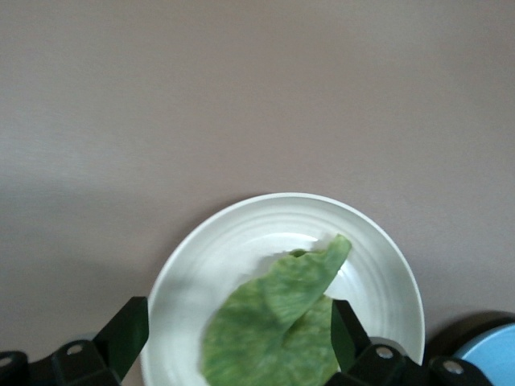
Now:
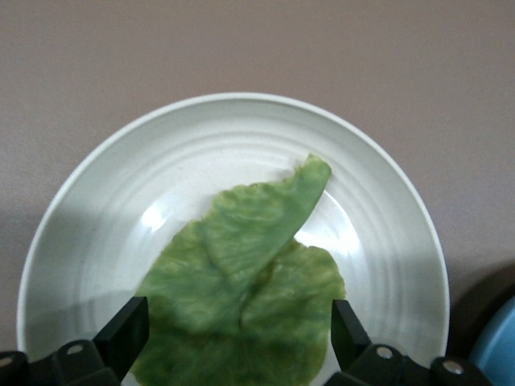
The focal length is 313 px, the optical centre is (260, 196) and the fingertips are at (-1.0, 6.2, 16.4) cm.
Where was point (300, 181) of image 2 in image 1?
[330, 253]
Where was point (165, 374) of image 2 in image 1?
[226, 380]
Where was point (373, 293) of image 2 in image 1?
[372, 331]
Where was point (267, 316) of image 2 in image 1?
[299, 345]
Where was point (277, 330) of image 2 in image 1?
[305, 355]
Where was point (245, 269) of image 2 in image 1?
[290, 315]
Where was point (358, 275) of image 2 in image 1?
[363, 317]
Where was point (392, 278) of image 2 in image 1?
[386, 322]
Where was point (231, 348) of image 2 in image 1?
[274, 366]
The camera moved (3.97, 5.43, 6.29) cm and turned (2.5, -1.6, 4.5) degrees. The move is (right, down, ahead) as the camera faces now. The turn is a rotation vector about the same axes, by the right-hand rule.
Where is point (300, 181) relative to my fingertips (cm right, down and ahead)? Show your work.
Same point in image 1: (330, 253)
Lens distortion: small
Corrected for the turn = (330, 253) rotated by (-2.5, 1.6, -4.5) degrees = (345, 262)
Parallax in y = 262 − 181 = 81 px
Pixels from centre = 262 − 196 = 66 px
Depth = (focal length × move down − pixels from centre × move ahead) ÷ parallax = (313 × 5.43 − 66 × 6.29) ÷ 81 = (1699.59 − 415.14) ÷ 81 = 1284.45 ÷ 81 = 15.9 cm
Right of the camera = (x − centre x) × depth ÷ focal length = (300 − 260) × 15.9 ÷ 313 = 2.0 cm
Down from the camera = (y − centre y) × depth ÷ focal length = (181 − 196) × 15.9 ÷ 313 = -0.8 cm
From the fingertips = (right, down, depth) − fingertips = (2.0, -0.8, 15.9) − (-1.0, 6.2, 16.4) = (3.0, -7.0, -0.5) cm
If I closed now, would that point be between the fingertips? no
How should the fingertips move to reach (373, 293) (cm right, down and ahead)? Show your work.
Same point in image 1: (372, 331)
Lens distortion: small
Corrected for the turn = (372, 331) rotated by (-2.5, 1.6, -4.5) degrees = (395, 339)
Parallax in y = 339 − 293 = 46 px
Pixels from centre = 339 − 196 = 143 px
Depth = (focal length × move down − pixels from centre × move ahead) ÷ parallax = (313 × 5.43 − 143 × 6.29) ÷ 46 = (1699.59 − 899.47) ÷ 46 = 800.12 ÷ 46 = 17.4 cm
Right of the camera ≈ 6.4 cm
Down from the camera ≈ 5.5 cm
From the fingertips = (right, down, depth) − fingertips = (6.4, 5.5, 17.4) − (-1.0, 6.2, 16.4) = (7.4, -0.7, 1.0) cm
If I closed now, would that point be between the fingertips? no
